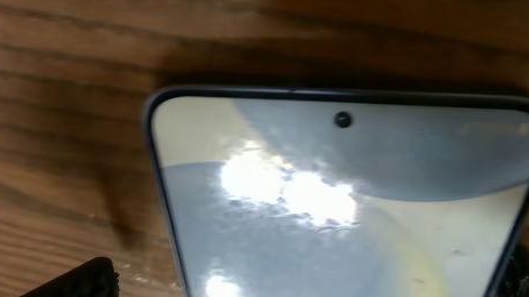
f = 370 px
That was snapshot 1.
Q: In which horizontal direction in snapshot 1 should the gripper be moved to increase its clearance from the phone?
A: left
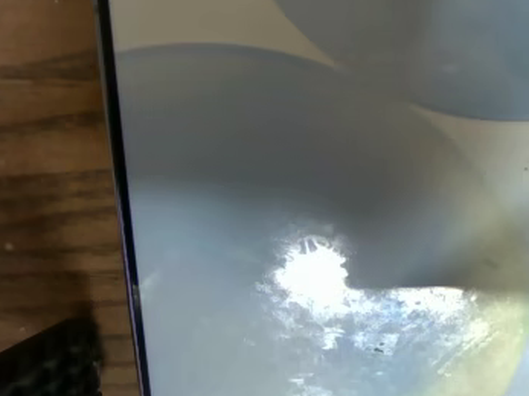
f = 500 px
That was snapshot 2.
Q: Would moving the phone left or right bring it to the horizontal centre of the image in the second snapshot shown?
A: left
